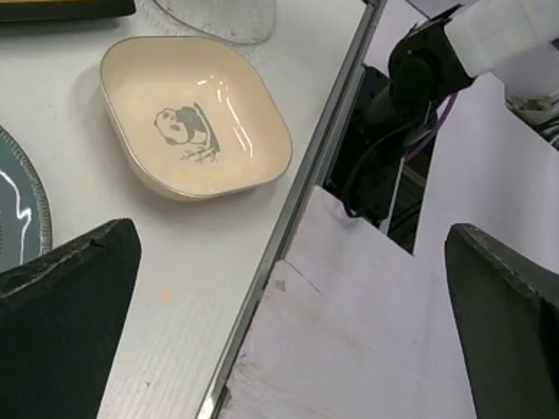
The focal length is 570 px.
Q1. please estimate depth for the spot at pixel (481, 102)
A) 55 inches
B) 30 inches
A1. B

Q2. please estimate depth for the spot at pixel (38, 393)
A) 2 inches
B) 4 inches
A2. B

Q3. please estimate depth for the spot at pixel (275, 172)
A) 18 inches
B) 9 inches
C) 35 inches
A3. A

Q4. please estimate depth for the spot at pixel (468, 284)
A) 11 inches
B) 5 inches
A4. B

